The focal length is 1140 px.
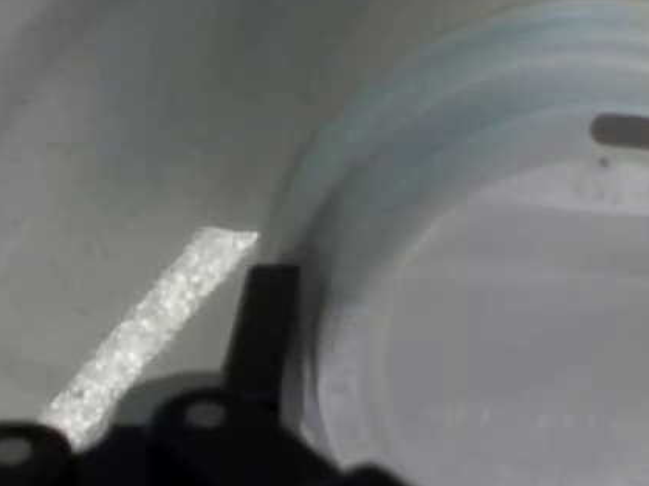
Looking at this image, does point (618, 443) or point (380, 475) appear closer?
point (380, 475)

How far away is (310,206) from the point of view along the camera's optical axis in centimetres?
16.1

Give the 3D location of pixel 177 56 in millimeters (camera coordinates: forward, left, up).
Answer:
(159, 21, 26)

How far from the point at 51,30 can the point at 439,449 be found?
0.08 m

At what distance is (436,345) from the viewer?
16.2 centimetres

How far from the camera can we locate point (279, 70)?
0.16 metres

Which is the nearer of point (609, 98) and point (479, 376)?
point (609, 98)

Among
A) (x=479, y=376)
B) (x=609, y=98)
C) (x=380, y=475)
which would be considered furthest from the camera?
(x=479, y=376)

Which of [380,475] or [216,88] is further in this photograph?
[216,88]

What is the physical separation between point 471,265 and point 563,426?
0.03m

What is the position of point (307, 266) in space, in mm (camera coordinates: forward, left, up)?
(160, 2, -3)

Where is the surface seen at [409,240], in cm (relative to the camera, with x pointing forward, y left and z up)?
(15.3, -1.2, 0.0)

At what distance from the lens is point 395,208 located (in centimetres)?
15.1

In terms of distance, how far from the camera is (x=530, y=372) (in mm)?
165

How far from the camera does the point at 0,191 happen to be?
0.551 ft

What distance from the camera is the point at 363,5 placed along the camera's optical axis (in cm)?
15.5

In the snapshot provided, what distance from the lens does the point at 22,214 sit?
0.17 meters

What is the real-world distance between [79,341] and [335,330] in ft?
0.14

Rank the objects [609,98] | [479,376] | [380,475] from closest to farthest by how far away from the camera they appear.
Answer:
1. [380,475]
2. [609,98]
3. [479,376]

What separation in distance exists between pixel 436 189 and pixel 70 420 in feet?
0.24

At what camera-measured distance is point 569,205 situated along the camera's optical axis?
151 mm
